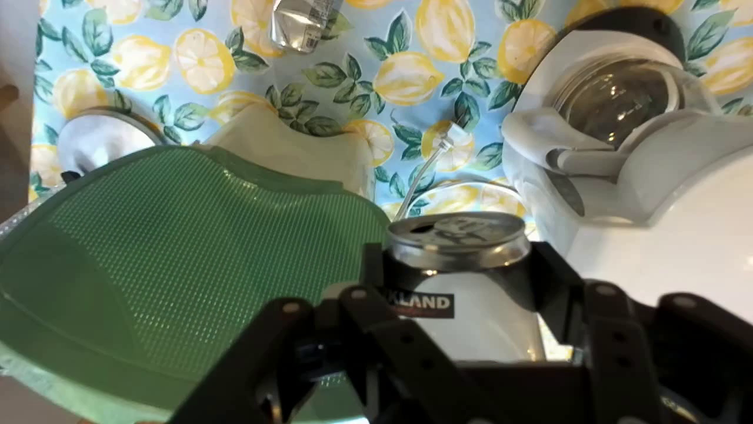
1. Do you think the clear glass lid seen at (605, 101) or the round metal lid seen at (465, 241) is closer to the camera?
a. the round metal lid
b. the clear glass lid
a.
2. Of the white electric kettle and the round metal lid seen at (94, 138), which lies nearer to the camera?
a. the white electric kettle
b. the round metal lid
a.
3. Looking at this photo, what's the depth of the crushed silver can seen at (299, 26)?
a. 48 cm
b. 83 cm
a.
